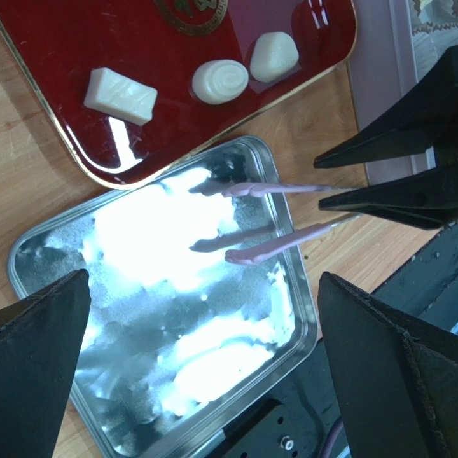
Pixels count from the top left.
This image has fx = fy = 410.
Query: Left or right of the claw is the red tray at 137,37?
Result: Left, I think.
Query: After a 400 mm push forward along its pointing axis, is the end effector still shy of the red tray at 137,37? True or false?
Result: False
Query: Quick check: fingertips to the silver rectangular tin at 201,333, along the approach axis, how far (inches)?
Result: It's 2.0 in.
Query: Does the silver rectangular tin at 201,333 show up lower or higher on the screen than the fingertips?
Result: The silver rectangular tin at 201,333 is lower in the picture.
